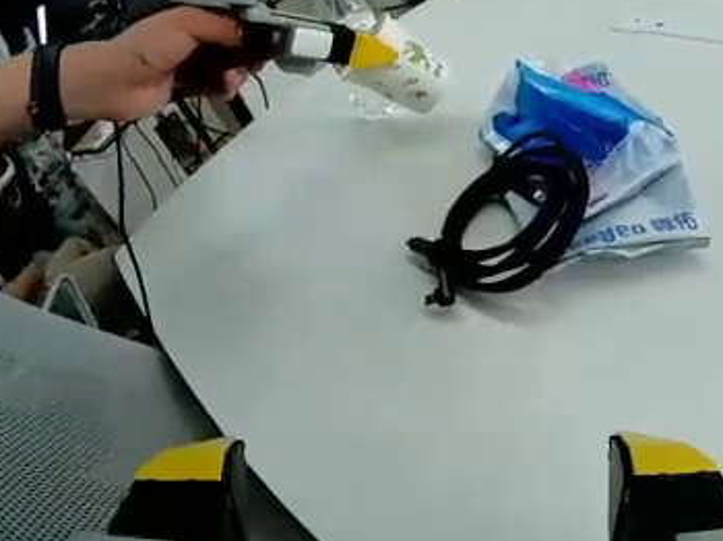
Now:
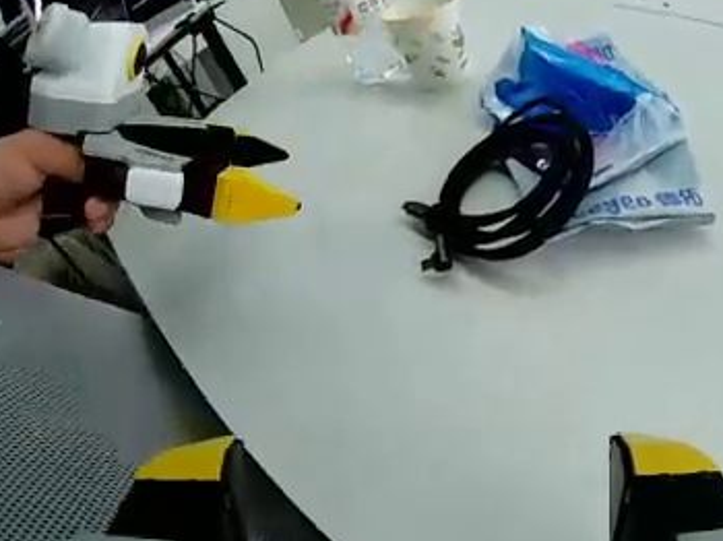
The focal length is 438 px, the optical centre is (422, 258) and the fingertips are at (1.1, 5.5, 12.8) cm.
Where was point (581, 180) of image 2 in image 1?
[577, 210]
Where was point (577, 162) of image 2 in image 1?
[572, 192]
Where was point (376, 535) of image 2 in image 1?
out of view
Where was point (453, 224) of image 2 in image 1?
[455, 259]
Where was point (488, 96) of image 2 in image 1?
[486, 129]
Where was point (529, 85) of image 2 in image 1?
[526, 118]
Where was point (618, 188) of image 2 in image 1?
[614, 217]
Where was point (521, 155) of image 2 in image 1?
[520, 188]
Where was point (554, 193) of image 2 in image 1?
[552, 224]
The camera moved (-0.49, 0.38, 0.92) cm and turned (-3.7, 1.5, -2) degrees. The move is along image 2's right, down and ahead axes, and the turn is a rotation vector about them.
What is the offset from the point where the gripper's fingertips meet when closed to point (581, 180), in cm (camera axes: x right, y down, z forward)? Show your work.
Match in image 1: (577, 210)
Lens distortion: too large to triangulate
Depth ≈ 21.1 cm
Right of the camera ≈ 8.1 cm
Down from the camera ≈ -4.0 cm
Offset = (right, down, depth) − fingertips = (8.1, -4.0, 21.1) − (1.1, 5.5, 12.8) = (7.0, -9.5, 8.3) cm
Between the fingers? no
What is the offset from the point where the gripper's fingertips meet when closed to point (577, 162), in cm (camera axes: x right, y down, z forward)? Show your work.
Match in image 1: (572, 192)
Lens distortion: too large to triangulate
Depth ≈ 21.6 cm
Right of the camera ≈ 8.1 cm
Down from the camera ≈ -5.0 cm
Offset = (right, down, depth) − fingertips = (8.1, -5.0, 21.6) − (1.1, 5.5, 12.8) = (7.0, -10.5, 8.8) cm
Between the fingers? no
